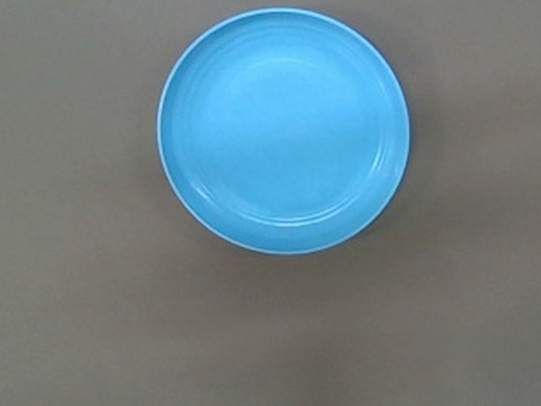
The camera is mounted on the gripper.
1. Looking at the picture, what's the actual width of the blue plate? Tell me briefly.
It measures about 7.7 inches.
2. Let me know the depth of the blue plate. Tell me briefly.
21.0 inches or so.
